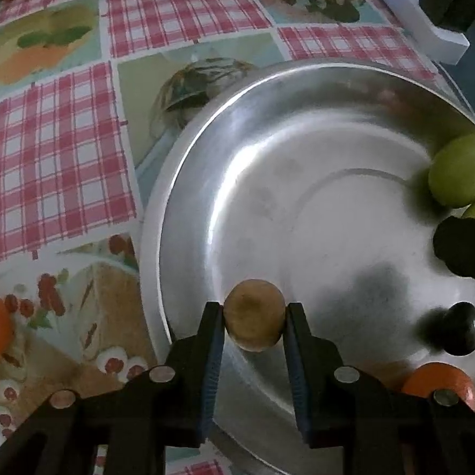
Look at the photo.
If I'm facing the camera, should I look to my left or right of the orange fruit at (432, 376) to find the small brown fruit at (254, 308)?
right

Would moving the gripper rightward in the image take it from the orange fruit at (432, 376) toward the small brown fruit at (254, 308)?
no

